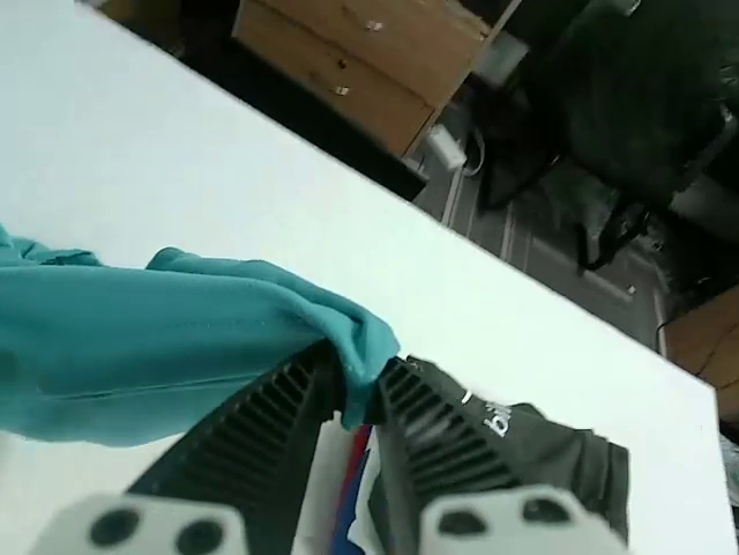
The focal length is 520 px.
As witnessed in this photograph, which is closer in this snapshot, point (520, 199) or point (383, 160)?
point (383, 160)

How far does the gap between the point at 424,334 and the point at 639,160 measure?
1.382 m

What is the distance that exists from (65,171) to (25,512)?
0.765ft

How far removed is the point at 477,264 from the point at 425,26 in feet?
3.207

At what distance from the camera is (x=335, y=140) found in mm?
1105

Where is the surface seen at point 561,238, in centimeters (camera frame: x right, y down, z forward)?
(64.7, -13.9, 185.7)

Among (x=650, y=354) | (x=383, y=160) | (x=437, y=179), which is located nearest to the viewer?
(x=650, y=354)

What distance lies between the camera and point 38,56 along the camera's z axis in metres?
0.423

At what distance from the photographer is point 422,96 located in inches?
56.78

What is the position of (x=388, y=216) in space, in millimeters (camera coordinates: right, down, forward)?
(8, -60, 507)

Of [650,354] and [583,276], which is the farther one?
[583,276]

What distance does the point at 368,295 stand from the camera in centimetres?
44.5

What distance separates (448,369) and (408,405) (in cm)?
34.0

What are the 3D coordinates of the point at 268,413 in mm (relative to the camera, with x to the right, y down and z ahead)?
(-22, 26, 102)

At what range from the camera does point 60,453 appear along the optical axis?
29.4cm

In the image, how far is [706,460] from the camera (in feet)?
1.682

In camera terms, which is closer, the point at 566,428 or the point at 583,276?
the point at 566,428

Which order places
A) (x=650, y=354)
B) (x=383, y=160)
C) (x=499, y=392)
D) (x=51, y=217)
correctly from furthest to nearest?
(x=383, y=160)
(x=650, y=354)
(x=499, y=392)
(x=51, y=217)

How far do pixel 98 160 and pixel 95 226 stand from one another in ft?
0.203

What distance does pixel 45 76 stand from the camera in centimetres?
41.7

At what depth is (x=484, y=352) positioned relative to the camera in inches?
18.34

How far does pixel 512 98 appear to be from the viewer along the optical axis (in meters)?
2.072

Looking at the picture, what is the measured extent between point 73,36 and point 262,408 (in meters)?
0.483
